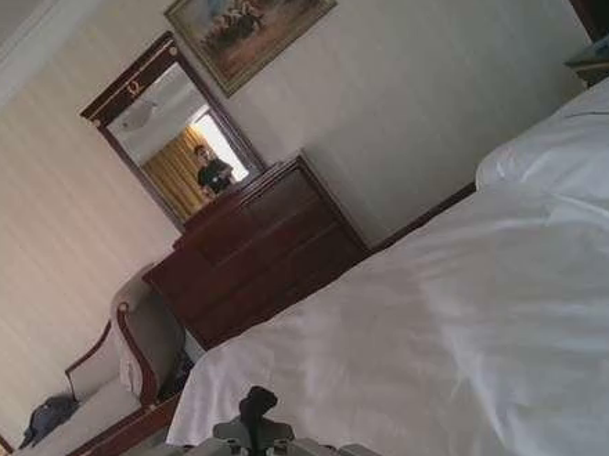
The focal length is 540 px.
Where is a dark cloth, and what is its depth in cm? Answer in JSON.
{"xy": [58, 408], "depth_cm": 394.7}
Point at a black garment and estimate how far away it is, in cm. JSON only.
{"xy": [209, 176], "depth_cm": 345.8}
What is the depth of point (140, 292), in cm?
320.3
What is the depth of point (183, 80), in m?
3.27
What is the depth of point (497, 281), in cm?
92.4
